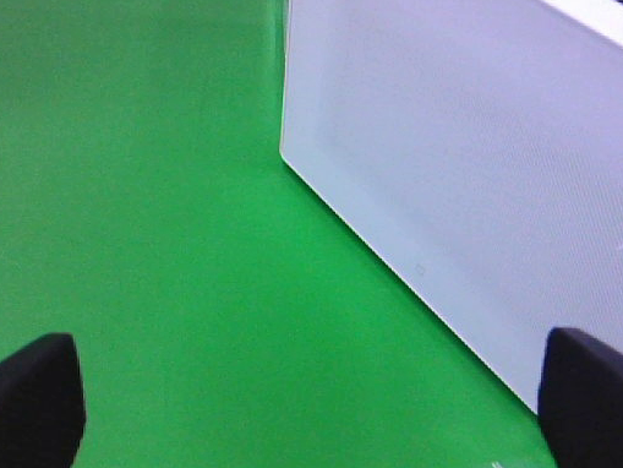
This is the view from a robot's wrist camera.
[request] Given the spot at pixel <327, 180> and the spot at pixel <89, 328>, return the one farther from the camera.
[reply] spot at pixel <327, 180>
[request] Is the spot at pixel <216, 385> more than 40 inches from where the picture was taken?
[reply] Nope
[request] Looking at this photo, what's the depth of the spot at pixel <359, 251> in inches?
[reply] 20.1
